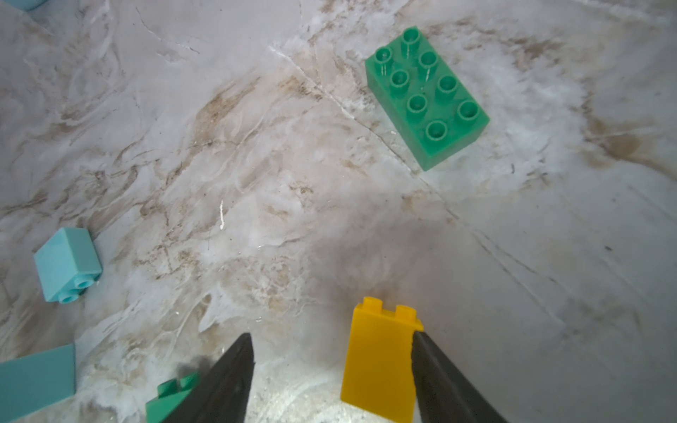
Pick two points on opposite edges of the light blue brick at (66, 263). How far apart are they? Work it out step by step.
Physical size ≈ 4.5 cm
Edge pixels: (55, 233), (78, 296)
Apparent size = √((78 - 55)² + (296 - 233)²) = 67 px
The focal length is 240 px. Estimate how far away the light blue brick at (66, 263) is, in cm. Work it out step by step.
Depth = focal length × physical size / apparent size = 240 × 4.5 / 67 = 16.1 cm
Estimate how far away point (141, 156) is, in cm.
18.5
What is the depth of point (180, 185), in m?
0.171
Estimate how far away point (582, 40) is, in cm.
12.2
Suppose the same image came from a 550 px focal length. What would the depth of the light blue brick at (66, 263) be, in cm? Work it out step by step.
Depth = focal length × physical size / apparent size = 550 × 4.5 / 67 = 36.9 cm
